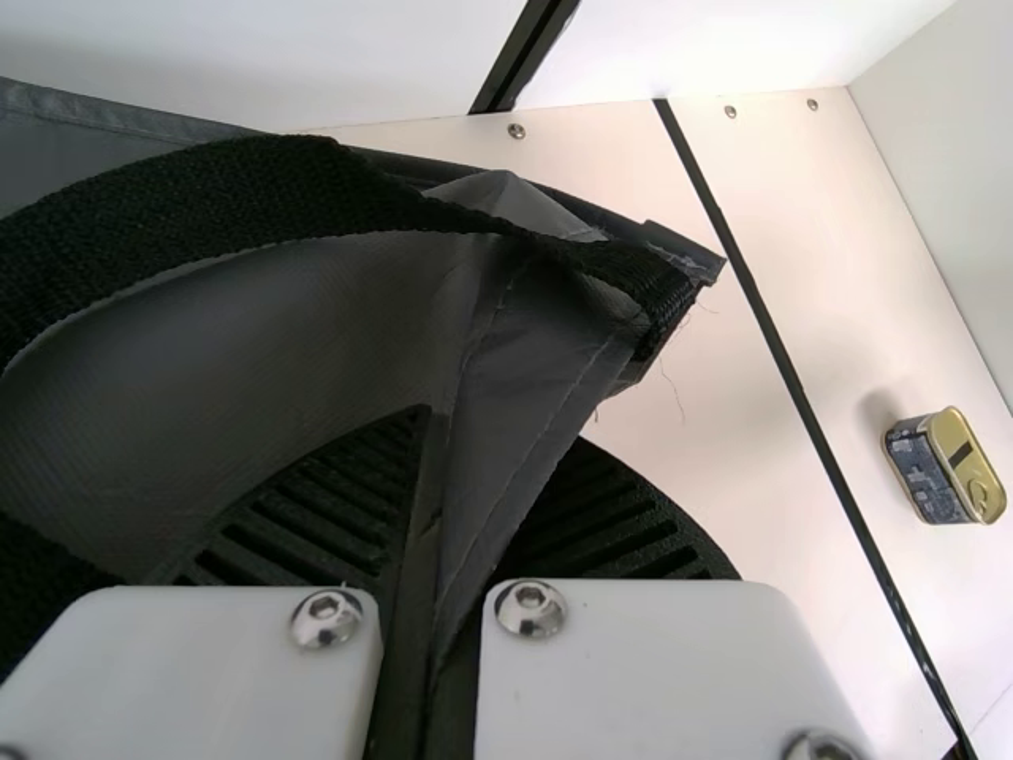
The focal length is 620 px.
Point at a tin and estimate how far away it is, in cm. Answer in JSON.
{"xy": [944, 471], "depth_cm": 52.4}
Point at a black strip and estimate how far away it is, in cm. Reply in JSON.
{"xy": [515, 64], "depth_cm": 44.0}
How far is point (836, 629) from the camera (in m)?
0.477
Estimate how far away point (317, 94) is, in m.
0.388
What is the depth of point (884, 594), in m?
0.509
